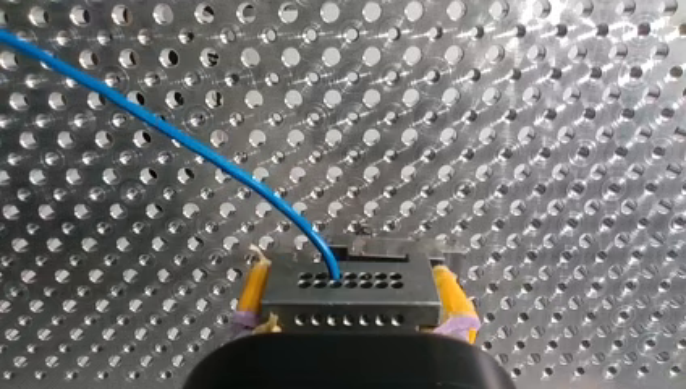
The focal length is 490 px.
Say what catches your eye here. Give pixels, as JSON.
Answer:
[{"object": "connector", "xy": [356, 286]}]

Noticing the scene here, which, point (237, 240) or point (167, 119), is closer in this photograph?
point (167, 119)

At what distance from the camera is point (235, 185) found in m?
0.262

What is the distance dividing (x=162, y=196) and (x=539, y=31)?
0.210 m

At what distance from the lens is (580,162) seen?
0.846 feet

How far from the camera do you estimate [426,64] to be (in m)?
0.237

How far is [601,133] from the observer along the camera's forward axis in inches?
10.02

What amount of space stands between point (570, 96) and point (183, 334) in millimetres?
256

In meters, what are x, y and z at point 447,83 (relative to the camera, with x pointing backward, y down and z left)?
(-0.241, -0.062, -0.051)

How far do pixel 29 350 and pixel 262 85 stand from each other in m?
0.225

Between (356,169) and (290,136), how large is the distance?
0.039 m

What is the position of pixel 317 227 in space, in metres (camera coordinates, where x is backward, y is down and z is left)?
(-0.273, 0.011, 0.015)

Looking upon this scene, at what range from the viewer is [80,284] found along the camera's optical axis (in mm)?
286

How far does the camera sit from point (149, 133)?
253 millimetres

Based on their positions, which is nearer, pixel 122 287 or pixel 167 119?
pixel 167 119

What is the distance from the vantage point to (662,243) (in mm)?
274

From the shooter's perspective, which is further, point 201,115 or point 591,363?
point 591,363

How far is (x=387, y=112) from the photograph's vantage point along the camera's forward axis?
247mm
